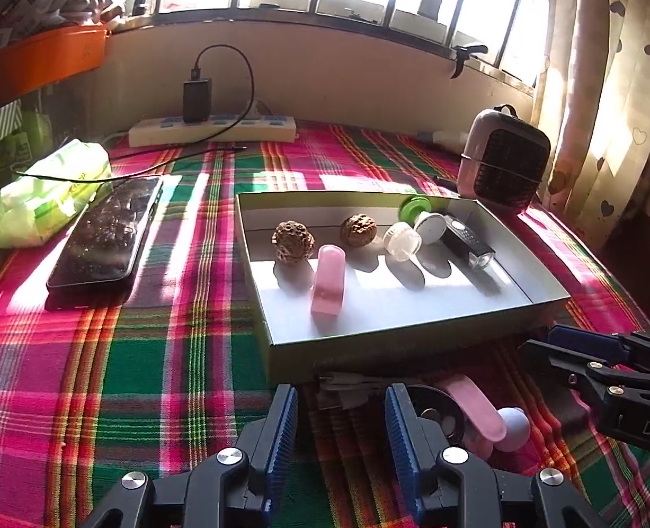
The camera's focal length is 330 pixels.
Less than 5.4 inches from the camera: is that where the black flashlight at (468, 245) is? no
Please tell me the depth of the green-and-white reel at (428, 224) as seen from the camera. 10.7 inches
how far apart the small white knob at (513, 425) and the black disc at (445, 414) 1.6 inches
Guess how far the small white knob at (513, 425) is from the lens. 5.2 inches
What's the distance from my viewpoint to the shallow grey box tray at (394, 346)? 6.3 inches
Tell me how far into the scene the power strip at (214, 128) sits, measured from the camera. 16.8 inches
